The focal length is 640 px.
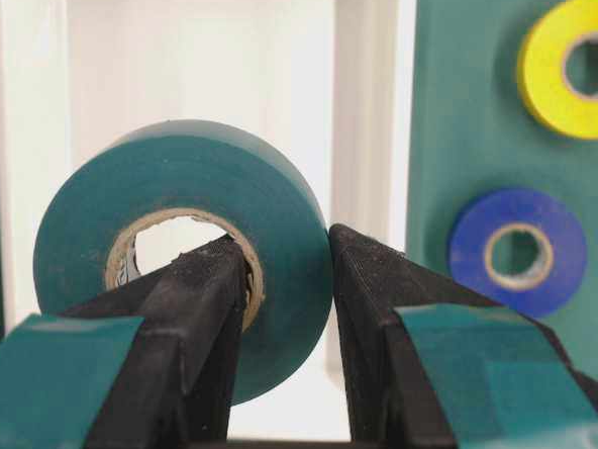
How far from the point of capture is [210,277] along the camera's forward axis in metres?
0.119

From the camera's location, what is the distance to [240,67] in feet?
1.237

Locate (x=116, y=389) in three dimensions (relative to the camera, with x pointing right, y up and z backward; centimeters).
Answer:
(-2.1, -1.9, -7.5)

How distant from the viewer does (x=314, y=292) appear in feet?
0.504

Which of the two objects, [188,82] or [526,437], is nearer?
[526,437]

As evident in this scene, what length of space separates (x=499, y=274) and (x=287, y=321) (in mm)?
252

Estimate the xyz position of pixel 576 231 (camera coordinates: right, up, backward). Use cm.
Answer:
(15.5, -0.4, -36.1)

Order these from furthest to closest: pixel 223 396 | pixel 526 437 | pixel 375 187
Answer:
1. pixel 375 187
2. pixel 223 396
3. pixel 526 437

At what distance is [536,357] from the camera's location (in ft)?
0.258

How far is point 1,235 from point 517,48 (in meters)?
0.313

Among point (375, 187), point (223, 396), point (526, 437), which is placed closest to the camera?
point (526, 437)

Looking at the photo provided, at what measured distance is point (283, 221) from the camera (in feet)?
0.480

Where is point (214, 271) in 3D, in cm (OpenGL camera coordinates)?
(-1.6, -0.9, -12.3)

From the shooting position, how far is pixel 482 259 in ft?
1.209

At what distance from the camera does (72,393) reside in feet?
0.239

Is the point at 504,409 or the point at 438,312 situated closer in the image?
the point at 504,409

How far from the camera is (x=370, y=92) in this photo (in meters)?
0.369

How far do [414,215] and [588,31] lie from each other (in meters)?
0.136

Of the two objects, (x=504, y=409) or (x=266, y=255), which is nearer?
(x=504, y=409)

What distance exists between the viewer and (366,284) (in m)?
0.114

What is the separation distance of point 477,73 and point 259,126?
0.129 metres

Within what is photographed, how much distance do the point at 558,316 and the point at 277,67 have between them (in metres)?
0.223

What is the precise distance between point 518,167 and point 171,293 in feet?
1.013
